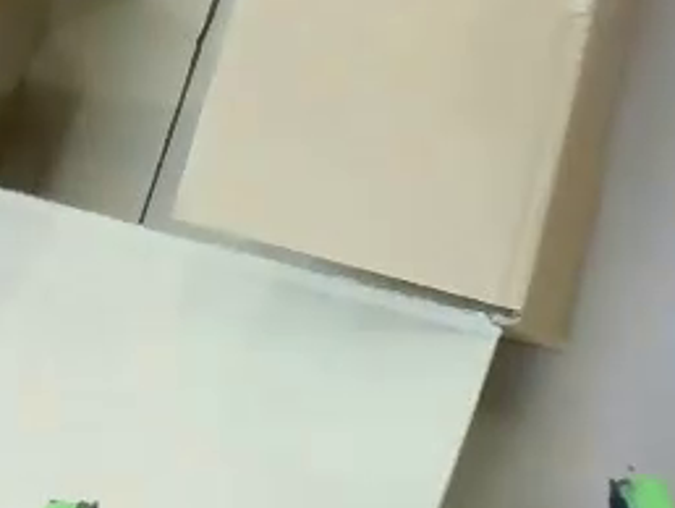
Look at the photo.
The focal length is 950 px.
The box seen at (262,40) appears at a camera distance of 330 millimeters.
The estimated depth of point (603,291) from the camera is 399 millimeters.
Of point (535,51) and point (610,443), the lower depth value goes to point (535,51).
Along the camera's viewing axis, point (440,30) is 321 millimeters out.
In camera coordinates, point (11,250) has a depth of 398 millimeters.
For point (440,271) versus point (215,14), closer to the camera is point (440,271).
